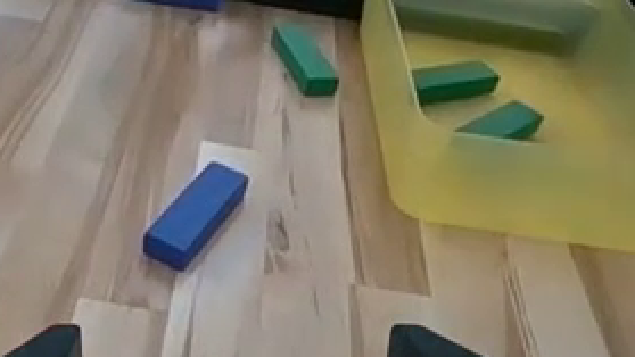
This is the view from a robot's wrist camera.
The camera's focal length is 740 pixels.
<question>Guess how far the surface at (372, 221) is from the lens.</question>
<answer>0.43 metres</answer>
<question>From the camera's viewpoint, is the surface at (467, 289) closer in than the surface at (292, 112)?</question>
<answer>yes</answer>
<question>Find the distance between the surface at (467, 289) and the surface at (292, 112).</question>
<answer>0.17 metres</answer>
<question>So how far away from us is the surface at (92, 164) in this picture?</question>
<answer>0.41 metres</answer>
